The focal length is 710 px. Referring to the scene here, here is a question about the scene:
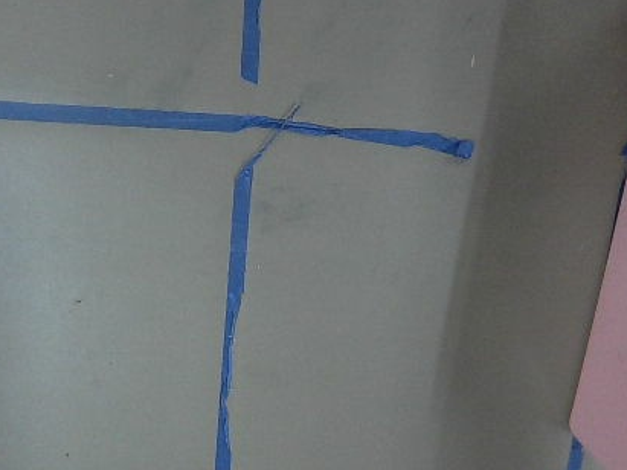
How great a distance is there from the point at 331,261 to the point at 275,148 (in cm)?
7.6

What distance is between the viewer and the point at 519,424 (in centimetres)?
47.5

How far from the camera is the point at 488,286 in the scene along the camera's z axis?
1.473ft

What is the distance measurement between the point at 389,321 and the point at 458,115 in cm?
13.0

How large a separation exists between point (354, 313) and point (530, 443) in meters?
0.153

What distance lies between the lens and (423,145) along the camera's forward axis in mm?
422

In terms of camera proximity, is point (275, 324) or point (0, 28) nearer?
point (0, 28)

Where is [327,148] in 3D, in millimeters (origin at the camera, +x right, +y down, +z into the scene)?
(8, -50, 412)

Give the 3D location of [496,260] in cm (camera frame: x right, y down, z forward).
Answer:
(11.2, 1.6, 44.6)

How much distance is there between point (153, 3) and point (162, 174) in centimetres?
9.3

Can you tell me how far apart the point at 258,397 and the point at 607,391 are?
20.9cm

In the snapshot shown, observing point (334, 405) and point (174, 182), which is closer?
point (174, 182)

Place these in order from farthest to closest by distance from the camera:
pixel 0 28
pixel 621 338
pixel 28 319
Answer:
pixel 621 338
pixel 28 319
pixel 0 28

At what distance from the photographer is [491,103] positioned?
0.424 m

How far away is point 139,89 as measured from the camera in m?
0.386

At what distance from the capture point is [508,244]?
0.445m

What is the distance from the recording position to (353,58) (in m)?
0.404

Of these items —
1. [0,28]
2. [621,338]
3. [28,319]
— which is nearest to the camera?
[0,28]

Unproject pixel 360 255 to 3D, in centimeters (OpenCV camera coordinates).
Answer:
(2.8, 1.2, 43.0)

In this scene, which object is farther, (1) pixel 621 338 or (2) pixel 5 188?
(1) pixel 621 338

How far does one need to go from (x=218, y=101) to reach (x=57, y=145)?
0.093 meters

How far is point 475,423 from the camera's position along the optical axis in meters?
0.469

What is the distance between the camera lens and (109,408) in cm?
42.2
